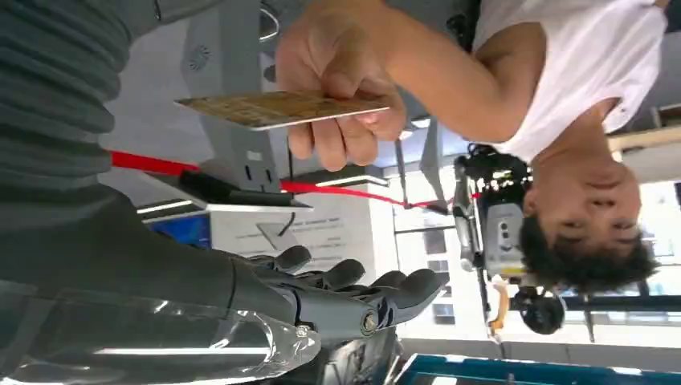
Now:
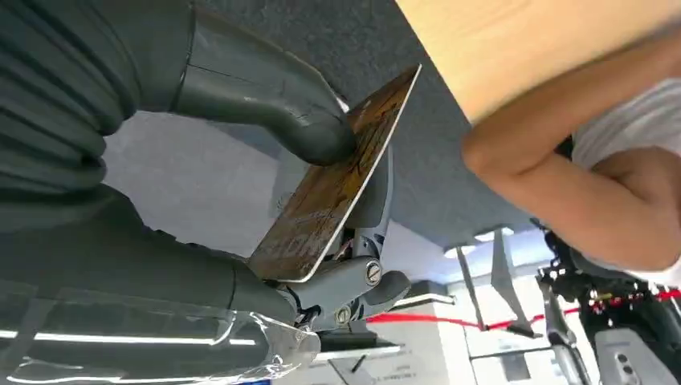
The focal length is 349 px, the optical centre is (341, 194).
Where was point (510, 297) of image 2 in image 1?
[434, 179]
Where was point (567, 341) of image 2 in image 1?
[466, 213]
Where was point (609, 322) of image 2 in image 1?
[503, 199]
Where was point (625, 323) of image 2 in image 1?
[513, 199]
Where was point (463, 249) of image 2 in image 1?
[401, 134]
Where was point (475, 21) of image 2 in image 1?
out of view
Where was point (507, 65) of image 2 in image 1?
out of view
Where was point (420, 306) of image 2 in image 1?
[355, 186]
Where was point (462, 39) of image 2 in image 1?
out of view
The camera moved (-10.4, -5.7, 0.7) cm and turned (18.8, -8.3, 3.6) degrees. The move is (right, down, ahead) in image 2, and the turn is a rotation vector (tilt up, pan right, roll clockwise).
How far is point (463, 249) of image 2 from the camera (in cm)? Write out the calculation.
Match in image 1: (401, 134)
Lens distortion: small
With the camera's turn undone = (401, 134) rotated by (-18.8, 8.3, -3.6) degrees = (454, 244)
Shift in x = 454 - 463 = -9 px, too small to triangulate
Depth by eye ≈ 362.7 cm
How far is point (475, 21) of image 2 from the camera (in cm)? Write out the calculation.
Match in image 1: out of view, so can't triangulate
Depth by eye ≈ 38.9 cm
